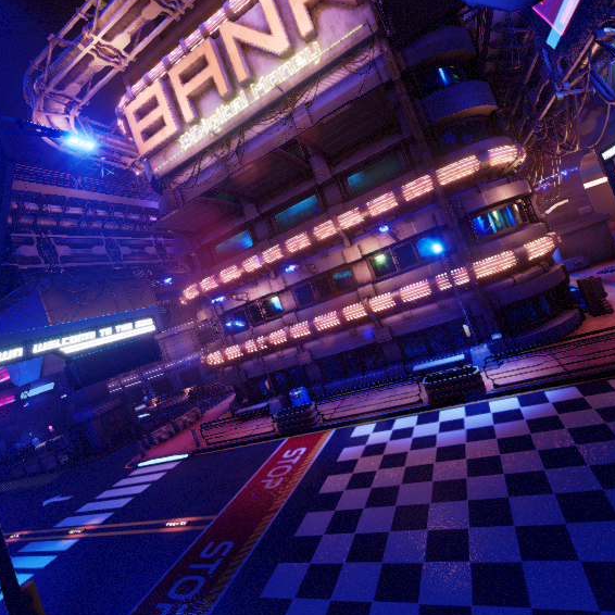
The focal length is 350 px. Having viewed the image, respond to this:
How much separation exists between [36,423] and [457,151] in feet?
207

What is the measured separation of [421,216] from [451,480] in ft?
39.9

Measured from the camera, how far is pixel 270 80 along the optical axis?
18174 millimetres

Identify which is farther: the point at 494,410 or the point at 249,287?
the point at 249,287

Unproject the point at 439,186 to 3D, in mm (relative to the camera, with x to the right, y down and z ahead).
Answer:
(6199, -5725, 16124)

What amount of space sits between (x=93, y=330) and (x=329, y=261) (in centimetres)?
1287

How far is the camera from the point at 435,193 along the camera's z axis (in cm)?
1687

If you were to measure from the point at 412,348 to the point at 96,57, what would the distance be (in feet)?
82.3

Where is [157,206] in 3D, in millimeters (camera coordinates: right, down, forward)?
(-13713, -9207, 31152)

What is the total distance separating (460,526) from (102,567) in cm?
1145

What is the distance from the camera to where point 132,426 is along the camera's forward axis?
99.9 feet

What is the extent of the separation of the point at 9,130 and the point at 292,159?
11.3 m

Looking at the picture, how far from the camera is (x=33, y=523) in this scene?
18.7 metres

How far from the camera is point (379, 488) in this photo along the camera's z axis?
414 inches

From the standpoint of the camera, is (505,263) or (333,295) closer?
(505,263)

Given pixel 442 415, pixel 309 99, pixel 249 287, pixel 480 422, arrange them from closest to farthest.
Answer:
1. pixel 480 422
2. pixel 442 415
3. pixel 309 99
4. pixel 249 287

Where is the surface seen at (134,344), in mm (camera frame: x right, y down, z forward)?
(-5016, 1061, 10086)

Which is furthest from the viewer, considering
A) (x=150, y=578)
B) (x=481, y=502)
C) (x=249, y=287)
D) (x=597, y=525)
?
(x=249, y=287)

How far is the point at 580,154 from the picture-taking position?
31315 mm

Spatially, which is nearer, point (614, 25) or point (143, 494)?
point (614, 25)

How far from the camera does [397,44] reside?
1580cm

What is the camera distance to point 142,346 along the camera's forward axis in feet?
33.9

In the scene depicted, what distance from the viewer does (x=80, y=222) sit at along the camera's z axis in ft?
85.5
